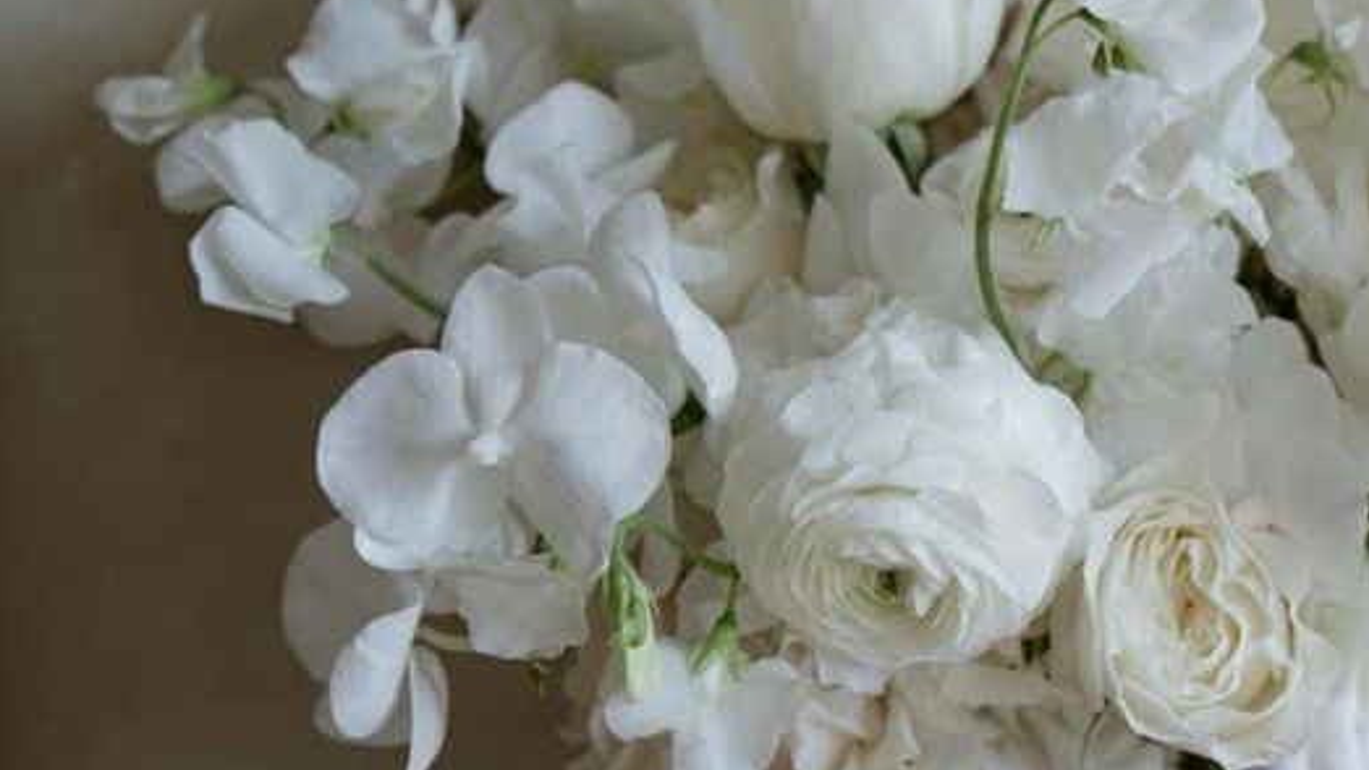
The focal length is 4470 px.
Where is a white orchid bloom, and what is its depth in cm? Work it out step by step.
Position in the image: (493, 438)
Endpoints: (318, 467), (666, 412)
Apparent size = sqrt((666 - 318)^2 + (467 - 412)^2) = 352 px
True size ≈ 6.5 cm
Distance from the camera = focal length * true size / apparent size = 4470 * 6.5 / 352 = 82.5 cm
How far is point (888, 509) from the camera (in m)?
0.81
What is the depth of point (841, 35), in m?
0.87
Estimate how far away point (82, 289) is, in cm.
103.2
